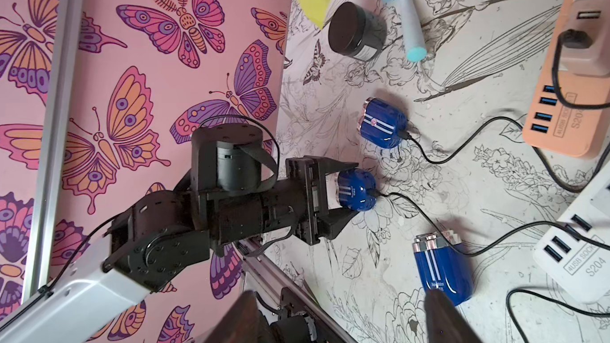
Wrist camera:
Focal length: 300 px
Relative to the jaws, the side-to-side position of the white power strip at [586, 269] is 0.18 m right.
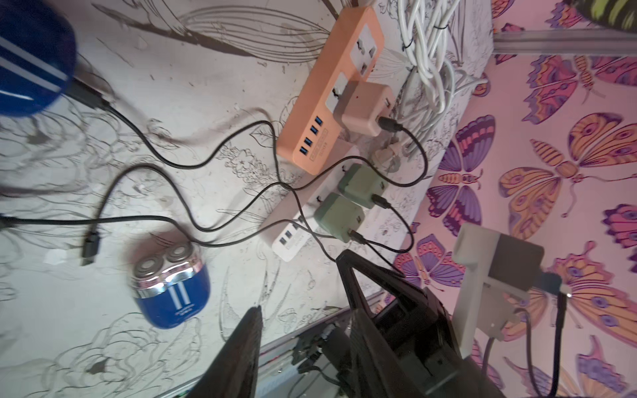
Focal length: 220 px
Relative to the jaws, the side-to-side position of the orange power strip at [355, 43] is 0.05 m right.
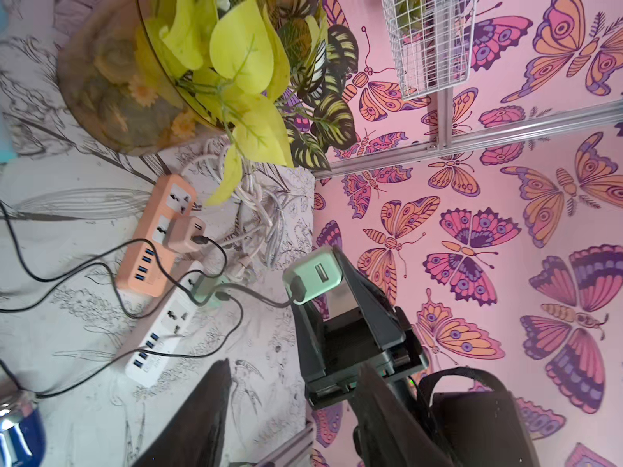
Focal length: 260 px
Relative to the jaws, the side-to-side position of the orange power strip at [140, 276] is 0.19 m left.
